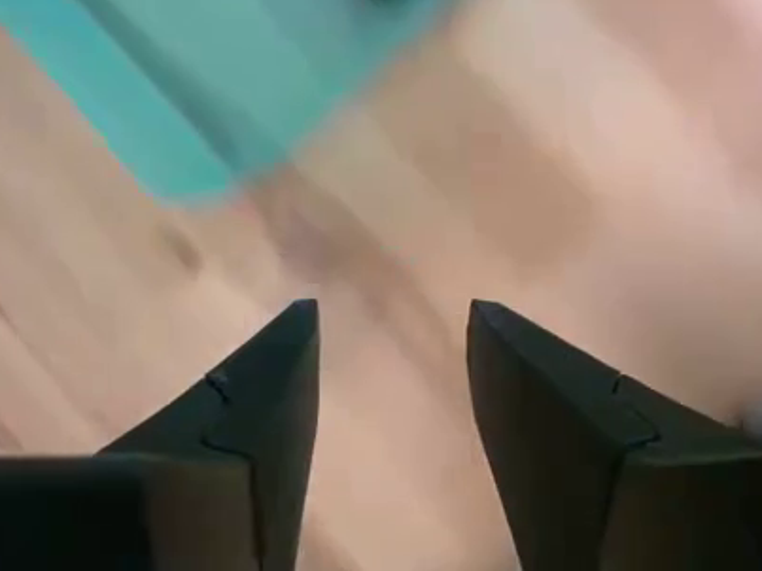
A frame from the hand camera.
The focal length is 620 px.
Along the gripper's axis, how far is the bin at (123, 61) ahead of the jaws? ~6.7 inches
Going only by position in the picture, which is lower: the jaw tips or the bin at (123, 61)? The jaw tips
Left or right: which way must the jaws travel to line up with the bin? Left
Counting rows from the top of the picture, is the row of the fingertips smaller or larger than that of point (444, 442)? Smaller
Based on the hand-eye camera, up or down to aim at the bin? Up
